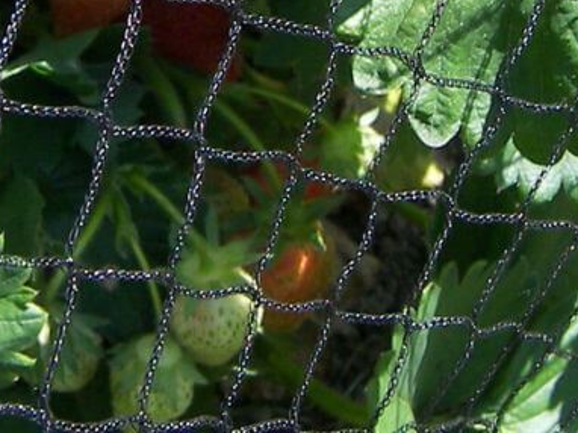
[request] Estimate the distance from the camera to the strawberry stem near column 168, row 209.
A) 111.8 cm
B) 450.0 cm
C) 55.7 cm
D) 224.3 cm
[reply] C)
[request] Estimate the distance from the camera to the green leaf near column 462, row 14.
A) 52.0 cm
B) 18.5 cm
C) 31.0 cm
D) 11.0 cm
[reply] A)
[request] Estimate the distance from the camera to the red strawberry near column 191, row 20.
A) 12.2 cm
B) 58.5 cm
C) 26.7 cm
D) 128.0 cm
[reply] B)
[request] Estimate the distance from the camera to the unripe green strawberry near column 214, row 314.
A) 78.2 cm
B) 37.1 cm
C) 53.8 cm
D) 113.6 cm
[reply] C)
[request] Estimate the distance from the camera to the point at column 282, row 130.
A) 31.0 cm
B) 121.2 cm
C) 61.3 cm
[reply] C)
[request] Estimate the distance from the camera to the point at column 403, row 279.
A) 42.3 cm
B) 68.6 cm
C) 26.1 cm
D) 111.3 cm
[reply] B)
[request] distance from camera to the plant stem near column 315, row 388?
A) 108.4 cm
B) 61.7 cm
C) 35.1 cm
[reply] B)
